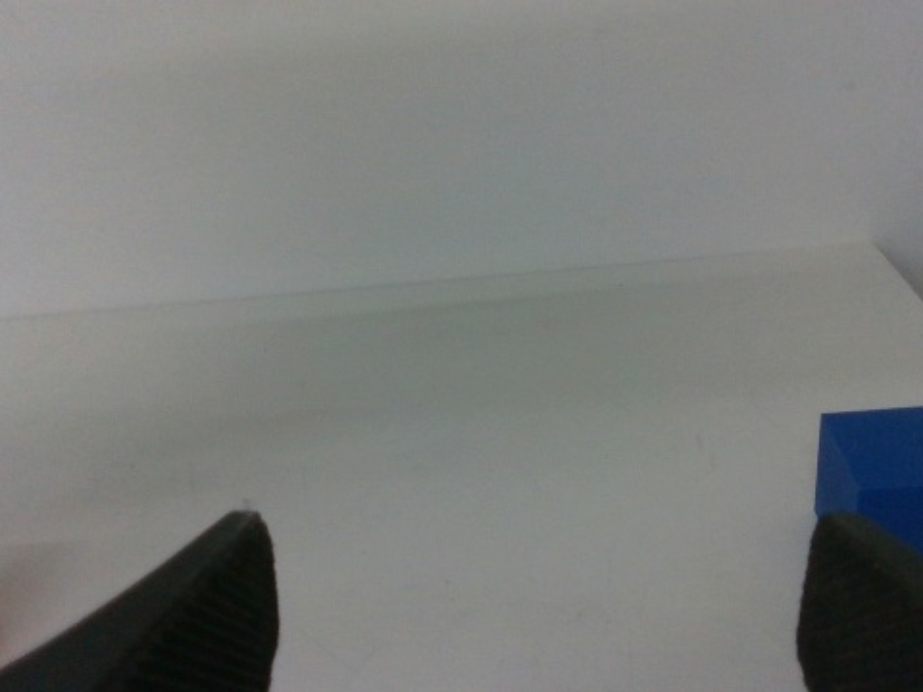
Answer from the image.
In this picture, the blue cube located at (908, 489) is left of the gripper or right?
Right.
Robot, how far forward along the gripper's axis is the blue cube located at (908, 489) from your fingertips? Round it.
Roughly 17 cm.
